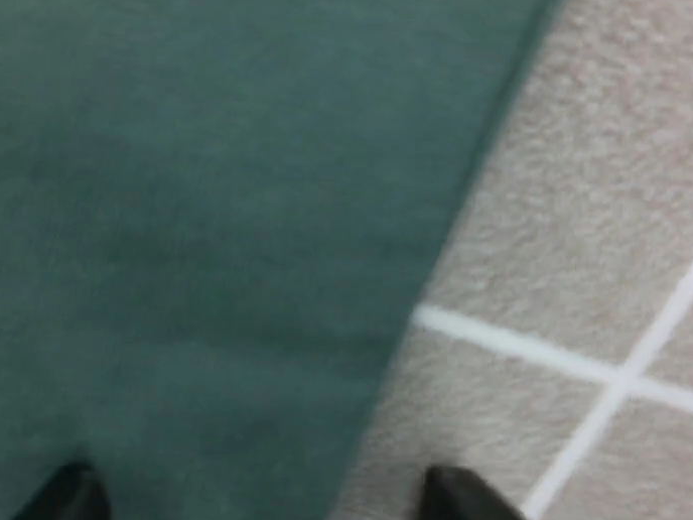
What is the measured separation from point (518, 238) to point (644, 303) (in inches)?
0.72

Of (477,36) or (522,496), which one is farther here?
(522,496)

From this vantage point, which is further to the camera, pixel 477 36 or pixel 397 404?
pixel 397 404

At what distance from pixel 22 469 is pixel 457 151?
0.065 metres

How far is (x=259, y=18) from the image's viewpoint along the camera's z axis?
0.089 m

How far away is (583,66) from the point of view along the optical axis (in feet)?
0.317

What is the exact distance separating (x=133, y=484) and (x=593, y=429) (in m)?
0.059

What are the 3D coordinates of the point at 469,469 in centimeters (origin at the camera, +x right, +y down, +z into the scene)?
(1.6, 2.7, 11.9)

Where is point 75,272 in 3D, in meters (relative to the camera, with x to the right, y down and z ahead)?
(-0.030, 0.001, 0.099)

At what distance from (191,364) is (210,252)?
15 millimetres

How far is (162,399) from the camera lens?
10.8cm

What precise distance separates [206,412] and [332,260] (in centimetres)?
2.5

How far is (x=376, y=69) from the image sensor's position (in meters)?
0.093

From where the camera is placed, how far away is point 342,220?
0.328 ft

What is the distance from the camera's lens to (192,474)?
0.113 metres

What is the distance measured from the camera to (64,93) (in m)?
0.090

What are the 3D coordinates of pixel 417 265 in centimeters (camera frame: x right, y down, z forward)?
(0.8, 0.1, 10.4)

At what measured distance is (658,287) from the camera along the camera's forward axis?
11.0 centimetres

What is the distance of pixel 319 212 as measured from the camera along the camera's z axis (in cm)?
9.9

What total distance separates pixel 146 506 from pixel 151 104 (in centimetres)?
5.3
